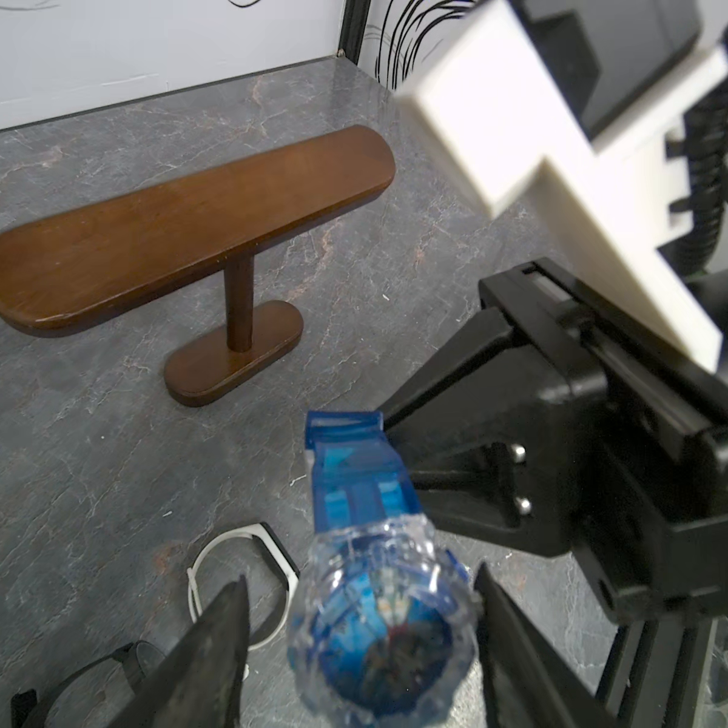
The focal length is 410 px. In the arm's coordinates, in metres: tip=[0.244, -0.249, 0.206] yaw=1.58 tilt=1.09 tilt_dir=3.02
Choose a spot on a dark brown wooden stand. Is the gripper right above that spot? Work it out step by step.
Dark brown wooden stand: at (190, 233)
Where the gripper would land: (359, 598)
Offset right in the image ~ -0.077 m
Offset up in the image ~ 0.158 m
Image right, in the arm's axes = (cos(yaw), sin(yaw)) = (cos(1.58), sin(1.58)) = (-0.009, 1.000)
Image up, in the arm's axes = (-sin(yaw), cos(yaw)) = (-1.000, -0.009)
Move = offset right * image right + offset up * image up = -0.077 * (-0.009, 1.000) + 0.158 * (-1.000, -0.009) = (-0.157, -0.078) m
Goal = tip + move = (0.244, -0.249) + (-0.157, -0.078) = (0.087, -0.327) m
Distance to move = sqrt((-0.157)**2 + (-0.078)**2) = 0.175 m
Lined up (within 0.02 m)? 0.175 >= 0.02, so no
